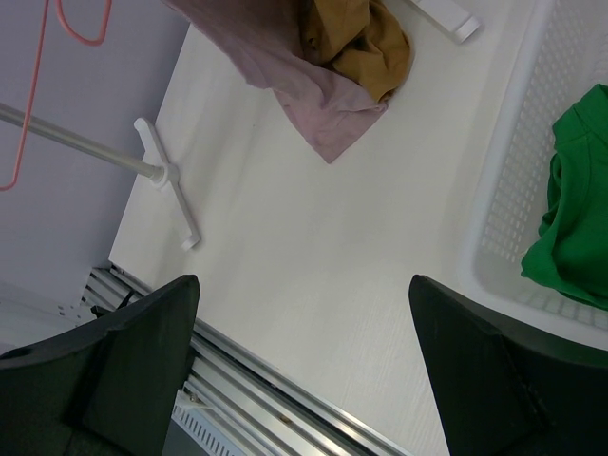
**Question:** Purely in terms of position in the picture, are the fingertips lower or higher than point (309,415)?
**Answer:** higher

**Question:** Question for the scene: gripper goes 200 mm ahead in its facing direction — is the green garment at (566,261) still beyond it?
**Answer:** no

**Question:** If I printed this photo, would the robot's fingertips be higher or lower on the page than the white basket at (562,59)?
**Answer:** lower

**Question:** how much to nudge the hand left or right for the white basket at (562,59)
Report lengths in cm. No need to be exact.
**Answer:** right by 24 cm

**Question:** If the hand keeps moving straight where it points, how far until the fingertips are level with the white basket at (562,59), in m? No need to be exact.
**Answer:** 0.26 m

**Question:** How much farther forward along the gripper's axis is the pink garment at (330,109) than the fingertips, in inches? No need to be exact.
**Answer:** 15 in

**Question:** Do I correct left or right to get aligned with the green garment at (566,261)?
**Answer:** right

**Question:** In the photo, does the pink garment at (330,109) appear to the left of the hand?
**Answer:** no

